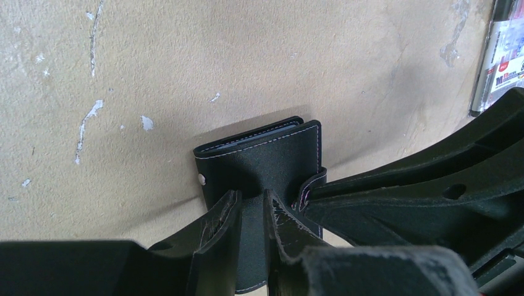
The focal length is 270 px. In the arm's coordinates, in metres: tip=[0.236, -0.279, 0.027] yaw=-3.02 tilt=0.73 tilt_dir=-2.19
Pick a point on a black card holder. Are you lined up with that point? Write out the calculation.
Black card holder: at (266, 158)
Going straight down, the gripper lands at: (246, 190)
Error right in the picture ~ 0.012 m
Error up in the picture ~ 0.018 m
Picture right, in the arm's axes = (cos(yaw), sin(yaw)) = (cos(-3.02), sin(-3.02)) = (-0.993, -0.121)
Picture up, in the arm's axes = (-sin(yaw), cos(yaw)) = (0.121, -0.993)
Move = error right * picture right + error up * picture up = 0.012 * (-0.993, -0.121) + 0.018 * (0.121, -0.993) = (-0.010, -0.019) m
Target = tip + move = (0.236, -0.279) + (-0.010, -0.019) = (0.226, -0.298) m
Length of the move = sqrt((-0.010)**2 + (-0.019)**2) = 0.021 m
Lined up (within 0.02 m)? 0.021 >= 0.02, so no
